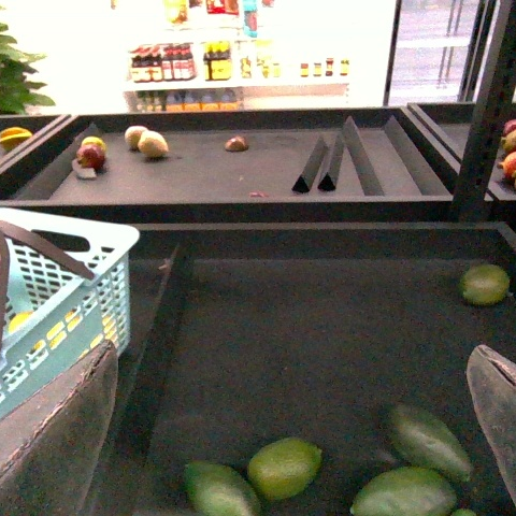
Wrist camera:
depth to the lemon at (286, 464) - 44.5 cm
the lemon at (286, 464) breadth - 7.3 cm
